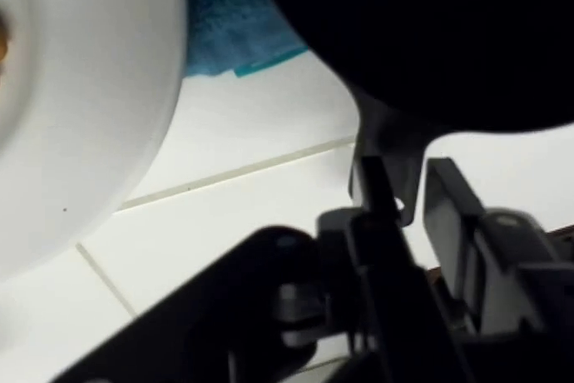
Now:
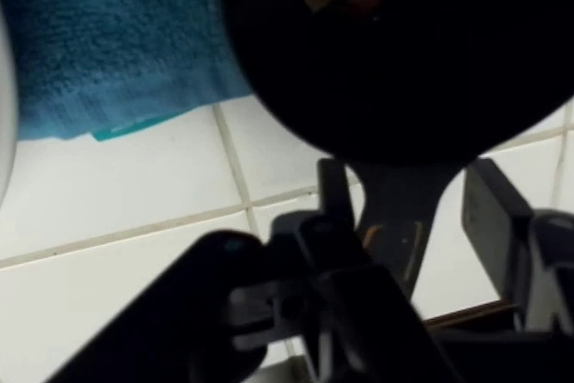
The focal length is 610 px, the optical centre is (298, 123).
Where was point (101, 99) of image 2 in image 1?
[247, 34]
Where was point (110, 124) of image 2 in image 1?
[251, 59]
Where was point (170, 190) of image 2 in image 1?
[297, 123]
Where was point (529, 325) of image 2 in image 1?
on the gripper
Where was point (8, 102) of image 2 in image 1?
[179, 39]
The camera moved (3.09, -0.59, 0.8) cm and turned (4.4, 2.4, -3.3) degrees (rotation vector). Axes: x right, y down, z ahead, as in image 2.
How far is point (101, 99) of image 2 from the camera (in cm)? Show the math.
Same point in image 1: (247, 34)
Lens distortion: small
Without the rotation = (247, 34) rotated by (-4.4, -2.4, 3.3) degrees = (226, 78)
Shift in x = 226 - 101 = 125 px
Pixels from centre = 226 - 298 = -72 px
Depth = (focal length * move right - pixels from centre * move ahead) / shift = (610 * 3.09 - (-72) * 0.8) / 125 = (1884.9 - (-57.6)) / 125 = 1942.5 / 125 = 15.5 cm
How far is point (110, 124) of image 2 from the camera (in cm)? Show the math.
Same point in image 1: (251, 59)
Lens distortion: small
Without the rotation = (251, 59) rotated by (-4.4, -2.4, 3.3) degrees = (228, 103)
Shift in x = 228 - 110 = 118 px
Pixels from centre = 228 - 298 = -70 px
Depth = (focal length * move right - pixels from centre * move ahead) / shift = (610 * 3.09 - (-70) * 0.8) / 118 = (1884.9 - (-56)) / 118 = 1940.9 / 118 = 16.4 cm
